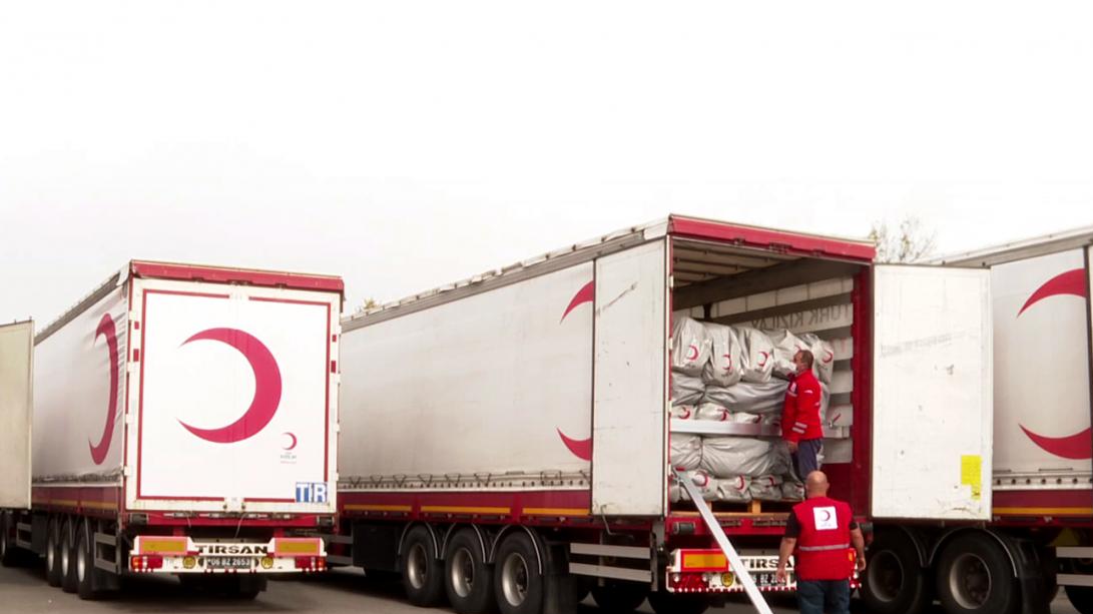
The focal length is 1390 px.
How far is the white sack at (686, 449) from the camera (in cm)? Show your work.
Edges: (686, 434), (686, 471)
True size ~ 33.6 cm
Size in the image = 471 - 434 = 37 px
Distance from the camera = focal length * true size / size in the image = 1390 * 33.6 / 37 = 1262.3 cm
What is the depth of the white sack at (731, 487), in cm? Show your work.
Edges: (713, 489), (748, 490)
True size ~ 32.5 cm
Size in the image = sqrt((748 - 713)**2 + (490 - 489)**2) = 35 px
Distance from the camera = focal length * true size / size in the image = 1390 * 32.5 / 35 = 1290.7 cm
